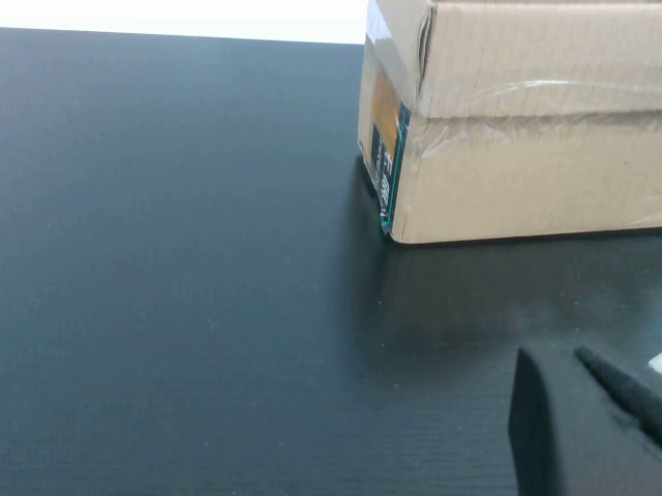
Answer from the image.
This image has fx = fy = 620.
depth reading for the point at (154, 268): 332 millimetres
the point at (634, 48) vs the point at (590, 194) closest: the point at (634, 48)
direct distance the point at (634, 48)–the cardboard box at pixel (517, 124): 59 millimetres
